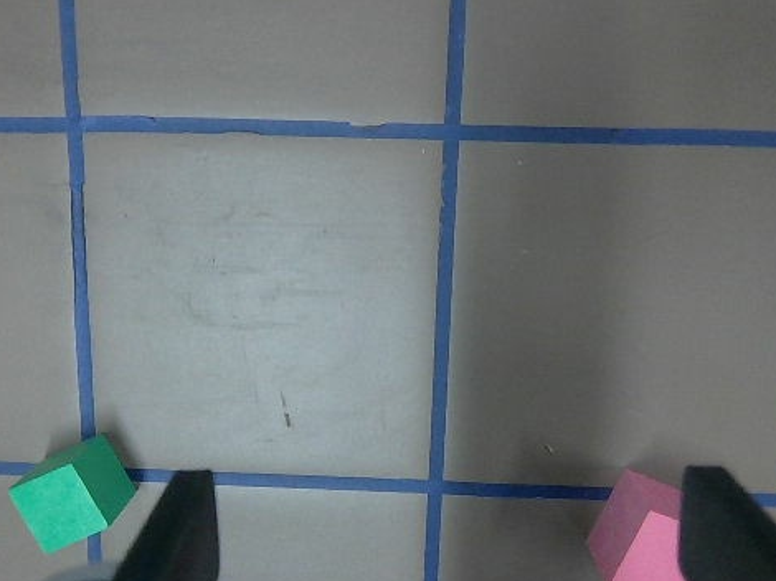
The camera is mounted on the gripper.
Question: Would you say the green cube at pixel (x=75, y=492) is less than 16 centimeters from the gripper's fingertips? (Y/N)
Answer: N.

